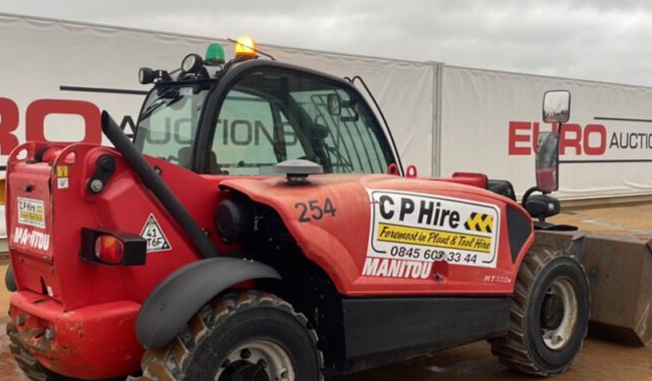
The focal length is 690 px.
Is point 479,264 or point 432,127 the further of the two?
point 432,127

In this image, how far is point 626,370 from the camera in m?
4.71

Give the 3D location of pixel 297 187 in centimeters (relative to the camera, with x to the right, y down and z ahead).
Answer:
(-14, -1, 336)

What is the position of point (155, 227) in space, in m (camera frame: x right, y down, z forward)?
(-0.77, 0.17, 3.14)

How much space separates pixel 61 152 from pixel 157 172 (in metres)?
0.42

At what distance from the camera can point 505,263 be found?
421 centimetres

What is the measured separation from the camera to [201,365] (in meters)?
2.90

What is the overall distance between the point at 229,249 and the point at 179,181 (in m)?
0.45

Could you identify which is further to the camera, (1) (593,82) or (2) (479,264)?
(1) (593,82)

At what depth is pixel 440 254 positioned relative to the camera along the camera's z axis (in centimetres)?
381

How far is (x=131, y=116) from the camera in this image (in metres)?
10.4

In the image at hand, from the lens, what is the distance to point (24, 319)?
3.25 meters

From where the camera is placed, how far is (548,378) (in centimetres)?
453

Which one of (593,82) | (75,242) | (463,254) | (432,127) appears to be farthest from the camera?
(593,82)

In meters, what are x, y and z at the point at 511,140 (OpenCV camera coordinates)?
(4.30, -1.15, 15.82)

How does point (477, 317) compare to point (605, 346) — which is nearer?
point (477, 317)

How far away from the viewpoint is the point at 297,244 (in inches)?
131

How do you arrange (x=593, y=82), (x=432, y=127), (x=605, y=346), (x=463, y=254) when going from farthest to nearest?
(x=593, y=82)
(x=432, y=127)
(x=605, y=346)
(x=463, y=254)

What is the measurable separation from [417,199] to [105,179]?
159cm

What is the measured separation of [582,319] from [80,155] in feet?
11.5

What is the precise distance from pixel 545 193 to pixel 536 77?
1262 cm

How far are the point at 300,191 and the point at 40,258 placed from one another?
4.00 feet

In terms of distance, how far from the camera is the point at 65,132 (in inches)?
389
